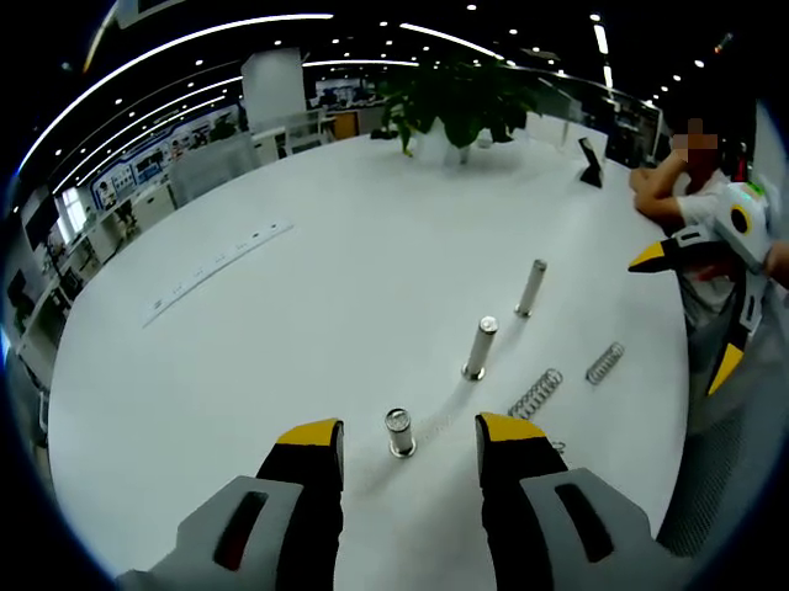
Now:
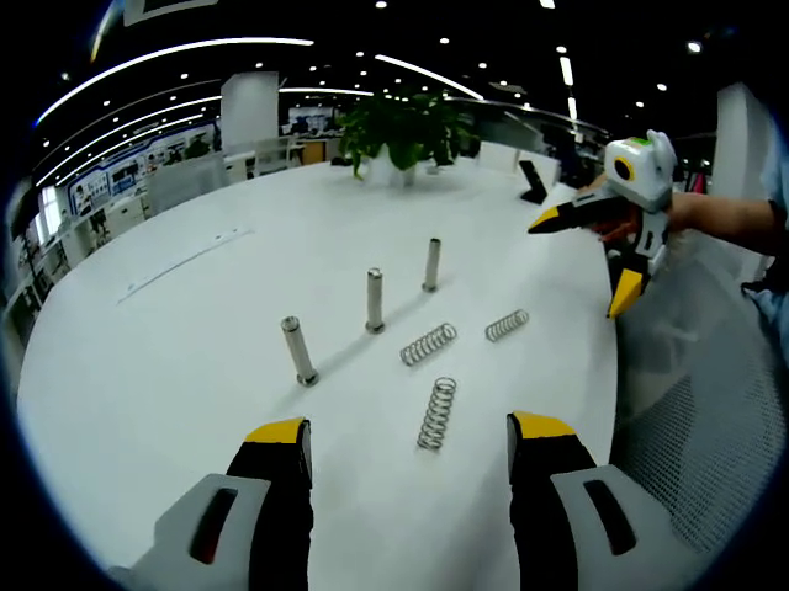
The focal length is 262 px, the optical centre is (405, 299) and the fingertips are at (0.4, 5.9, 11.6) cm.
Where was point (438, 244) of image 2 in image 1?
[542, 269]
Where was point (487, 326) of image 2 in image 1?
[588, 368]
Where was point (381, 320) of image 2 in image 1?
[482, 367]
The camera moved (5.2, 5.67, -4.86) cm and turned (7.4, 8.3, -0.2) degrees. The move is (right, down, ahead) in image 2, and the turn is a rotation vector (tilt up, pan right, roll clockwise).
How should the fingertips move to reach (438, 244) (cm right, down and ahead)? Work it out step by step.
Same point in image 1: (542, 269)
Lens distortion: too large to triangulate
Depth: about 25.6 cm
Right of the camera = (x - centre x) * depth / focal length = (438 - 405) * 25.6 / 262 = 3.2 cm
Down from the camera = (y - centre y) * depth / focal length = (244 - 299) * 25.6 / 262 = -5.4 cm
Offset = (right, down, depth) - fingertips = (3.2, -5.4, 25.6) - (0.4, 5.9, 11.6) = (2.8, -11.3, 14.0) cm
Would the fingertips close on that exact spot? no
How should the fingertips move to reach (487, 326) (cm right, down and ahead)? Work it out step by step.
Same point in image 1: (588, 368)
Lens distortion: too large to triangulate
Depth: about 23.7 cm
Right of the camera: about 7.7 cm
Down from the camera: about 2.6 cm
Offset = (right, down, depth) - fingertips = (7.7, 2.6, 23.7) - (0.4, 5.9, 11.6) = (7.3, -3.3, 12.1) cm
Would the fingertips close on that exact spot? no
